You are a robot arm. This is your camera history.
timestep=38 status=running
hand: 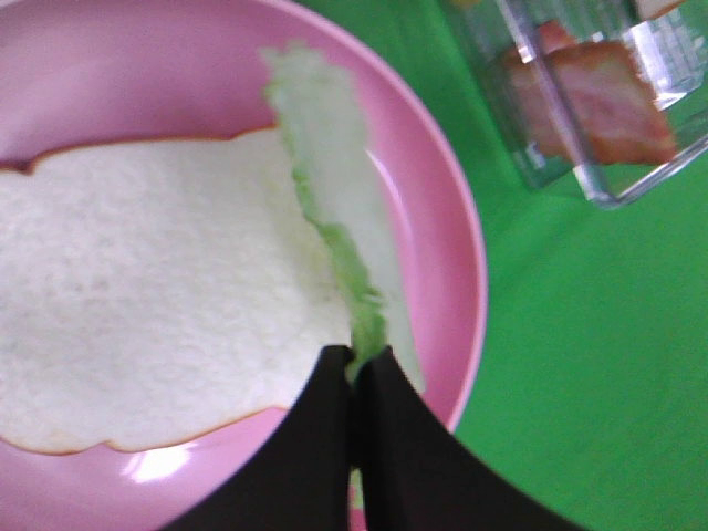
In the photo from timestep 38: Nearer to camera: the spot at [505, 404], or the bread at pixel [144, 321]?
the bread at pixel [144, 321]
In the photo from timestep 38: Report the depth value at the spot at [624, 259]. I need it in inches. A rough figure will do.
11 inches
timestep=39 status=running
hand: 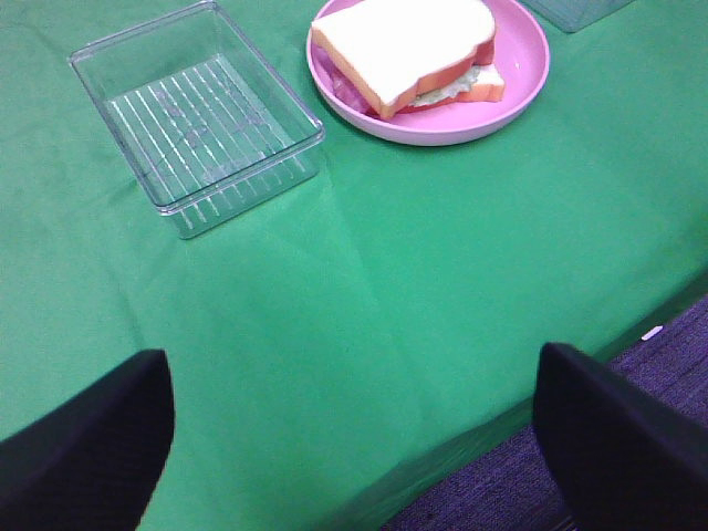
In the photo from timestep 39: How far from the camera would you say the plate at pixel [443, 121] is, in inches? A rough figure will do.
18 inches
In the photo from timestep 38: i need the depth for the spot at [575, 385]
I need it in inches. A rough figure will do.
10 inches
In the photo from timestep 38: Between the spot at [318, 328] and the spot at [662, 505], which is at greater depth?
the spot at [662, 505]
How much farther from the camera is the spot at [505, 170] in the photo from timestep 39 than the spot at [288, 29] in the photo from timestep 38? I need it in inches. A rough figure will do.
10 inches
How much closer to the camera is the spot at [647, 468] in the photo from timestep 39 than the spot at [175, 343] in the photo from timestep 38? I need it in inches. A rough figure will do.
4 inches
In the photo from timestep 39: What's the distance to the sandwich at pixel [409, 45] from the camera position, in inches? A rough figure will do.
18 inches
